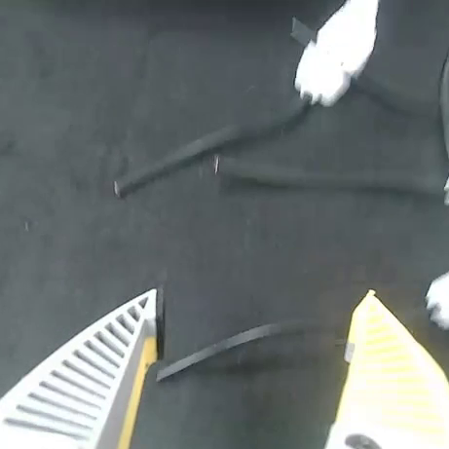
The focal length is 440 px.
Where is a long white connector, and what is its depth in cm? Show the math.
Location: (334, 58)
Endpoints: (318, 31), (364, 67)
Size in the image = √((364 - 318)² + (67 - 31)²) = 58 px
Physical size ≈ 3.5 cm
Distance from the camera = focal length · physical size / size in the image = 440 · 3.5 / 58 = 26.6 cm
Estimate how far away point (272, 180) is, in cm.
24.1
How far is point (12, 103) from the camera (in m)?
0.250
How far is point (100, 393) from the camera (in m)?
0.091
